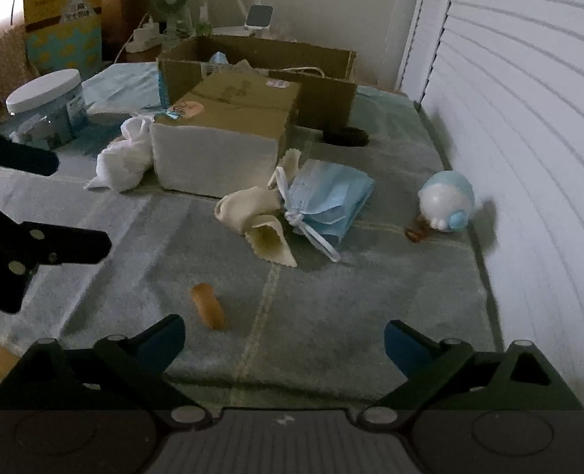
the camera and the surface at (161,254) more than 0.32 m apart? No
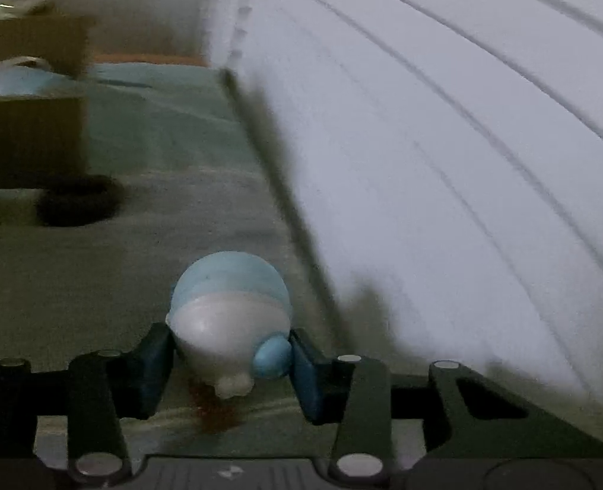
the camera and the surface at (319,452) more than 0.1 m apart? Yes
